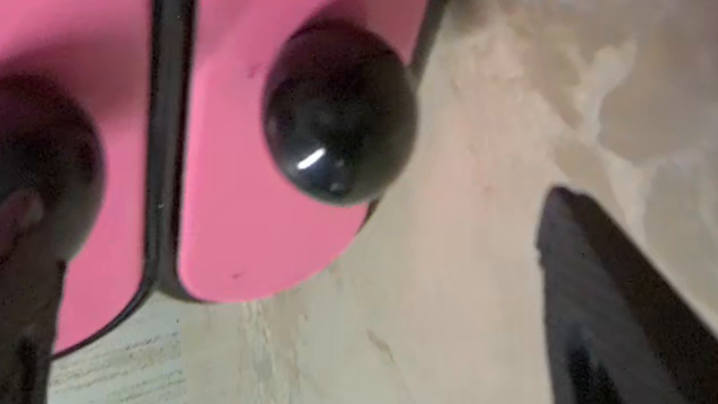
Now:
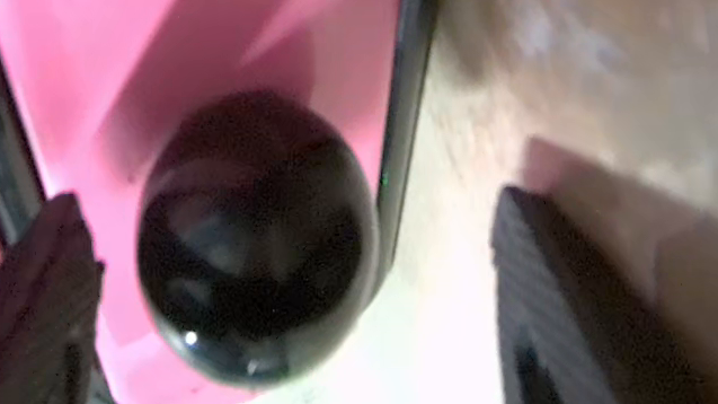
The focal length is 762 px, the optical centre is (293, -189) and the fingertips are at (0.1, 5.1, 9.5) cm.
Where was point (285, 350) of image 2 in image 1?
[357, 175]
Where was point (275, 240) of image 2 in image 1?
[358, 111]
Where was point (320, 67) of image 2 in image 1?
[372, 9]
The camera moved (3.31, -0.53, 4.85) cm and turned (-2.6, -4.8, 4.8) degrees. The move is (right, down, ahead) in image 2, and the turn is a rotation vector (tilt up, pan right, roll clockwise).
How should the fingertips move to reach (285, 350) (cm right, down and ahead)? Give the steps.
In image 1: (357, 175)
Lens distortion: small
Corrected for the turn = (357, 175) rotated by (2.6, 4.8, -4.8) degrees = (449, 128)
Disparity in y = 128 - 350 = -222 px
Pixels from centre = 128 - (-189) = 317 px
Depth = (focal length * move down - pixels from centre * move ahead) / disparity = (762 * (-0.53) - 317 * 4.85) / (-222) = (-403.86 - 1537.45) / (-222) = -1941.31 / (-222) = 8.7 cm
Right of the camera ~ -0.1 cm
Down from the camera ~ 5.8 cm
Offset = (right, down, depth) - fingertips = (-0.1, 5.8, 8.7) - (0.1, 5.1, 9.5) = (-0.2, 0.7, -0.8) cm
Between the fingers? yes
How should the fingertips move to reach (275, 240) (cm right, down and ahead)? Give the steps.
In image 1: (358, 111)
Lens distortion: small
Corrected for the turn = (358, 111) rotated by (2.6, 4.8, -4.8) degrees = (445, 66)
Disparity in y = 66 - 240 = -174 px
Pixels from centre = 66 - (-189) = 255 px
Depth = (focal length * move down - pixels from centre * move ahead) / disparity = (762 * (-0.53) - 255 * 4.85) / (-174) = (-403.86 - 1236.75) / (-174) = -1640.61 / (-174) = 9.4 cm
Right of the camera ~ -0.2 cm
Down from the camera ~ 5.0 cm
Offset = (right, down, depth) - fingertips = (-0.2, 5.0, 9.4) - (0.1, 5.1, 9.5) = (-0.3, -0.1, -0.1) cm
Between the fingers? yes
